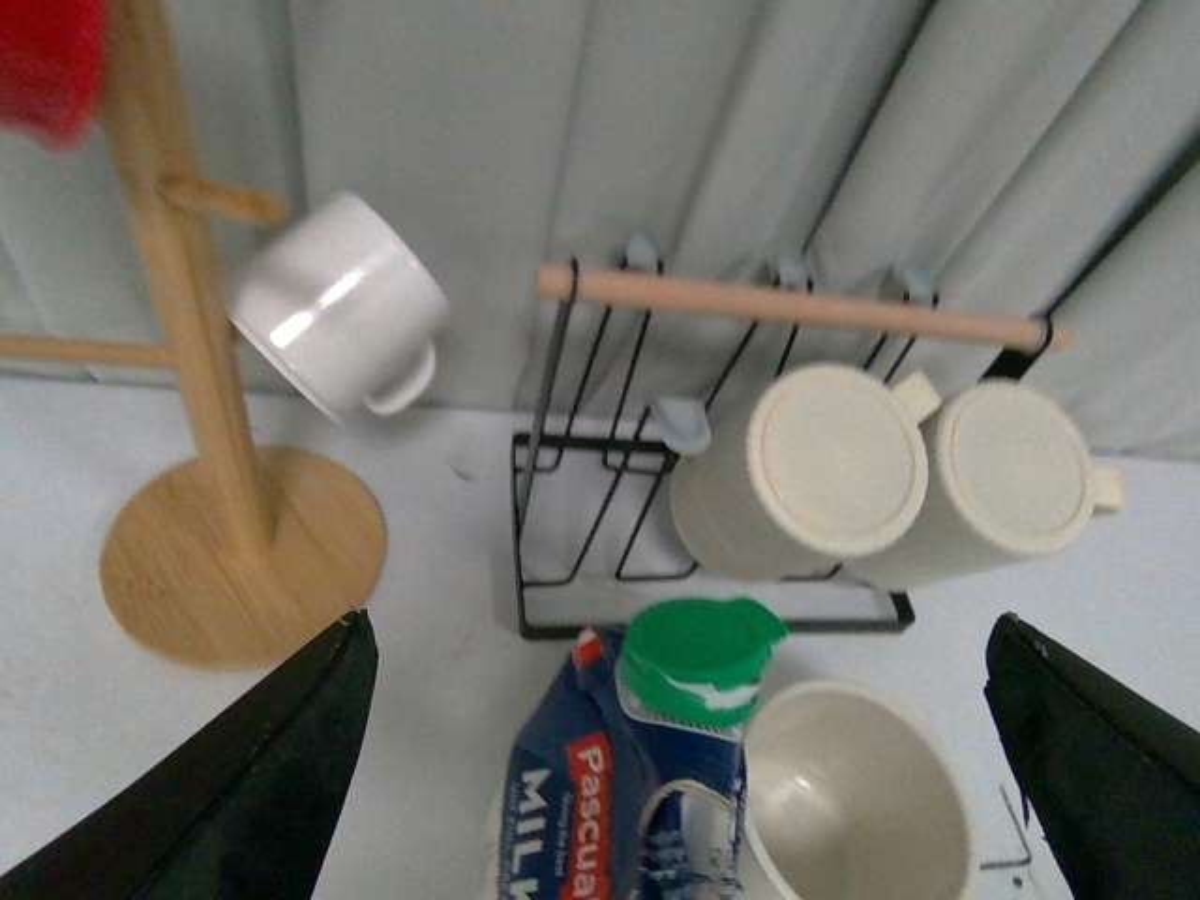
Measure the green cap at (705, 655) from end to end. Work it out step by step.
Physical span: about 3.0 cm
Edge pixels: (630, 623), (759, 679)
Apparent span = sqrt((759 - 630)^2 + (679 - 623)^2) = 141 px
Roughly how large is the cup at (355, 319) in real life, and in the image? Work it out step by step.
Physical span: about 9.2 cm
Edge pixels: (276, 240), (424, 388)
Apparent span = sqrt((424 - 276)^2 + (388 - 240)^2) = 209 px
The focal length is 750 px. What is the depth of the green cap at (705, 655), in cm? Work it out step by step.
Depth = focal length * physical span / apparent span = 750 * 3.0 / 141 = 16.0 cm
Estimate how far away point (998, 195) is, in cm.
34.9
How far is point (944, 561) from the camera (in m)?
0.32
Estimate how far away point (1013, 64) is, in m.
0.30
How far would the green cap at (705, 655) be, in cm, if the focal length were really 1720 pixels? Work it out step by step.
Depth = focal length * physical span / apparent span = 1720 * 3.0 / 141 = 36.6 cm
